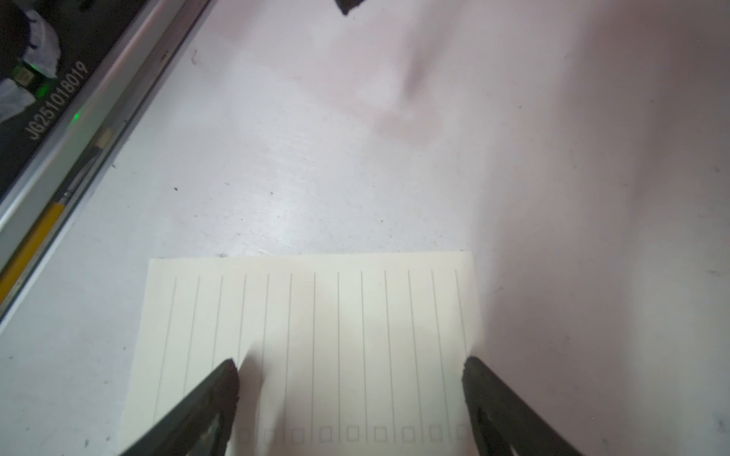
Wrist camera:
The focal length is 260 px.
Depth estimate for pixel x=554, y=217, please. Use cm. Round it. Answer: Somewhere near 12 centimetres.
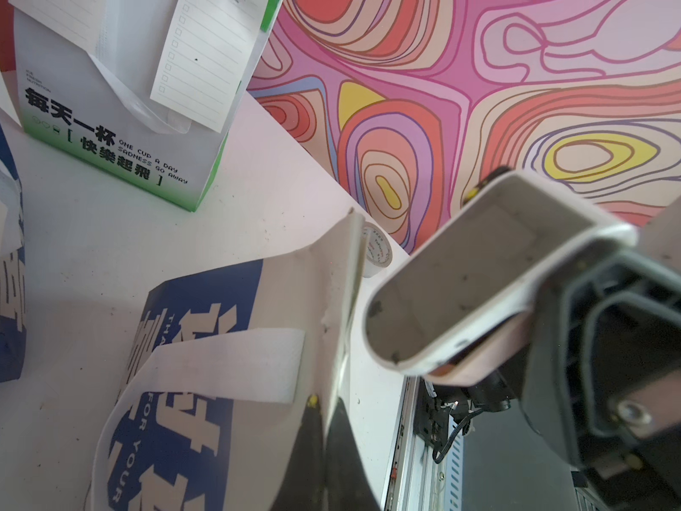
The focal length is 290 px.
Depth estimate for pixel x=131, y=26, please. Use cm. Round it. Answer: Somewhere near 25 centimetres.
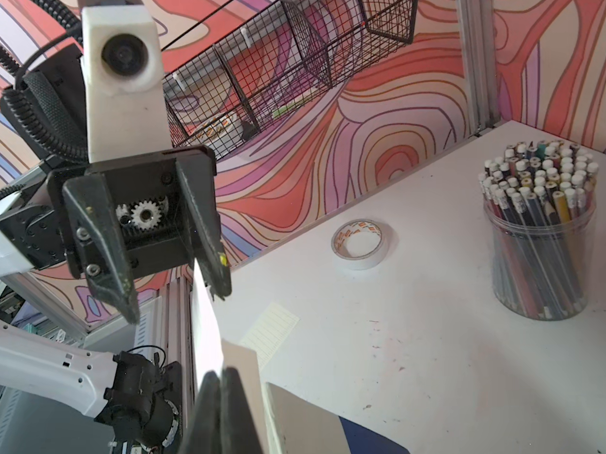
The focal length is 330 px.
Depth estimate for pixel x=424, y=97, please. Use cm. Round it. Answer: Somewhere near 71 centimetres.
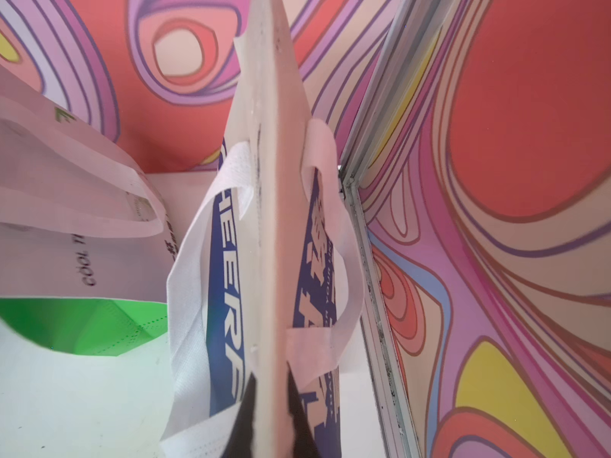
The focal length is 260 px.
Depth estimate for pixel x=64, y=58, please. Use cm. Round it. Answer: Somewhere near 28 centimetres.
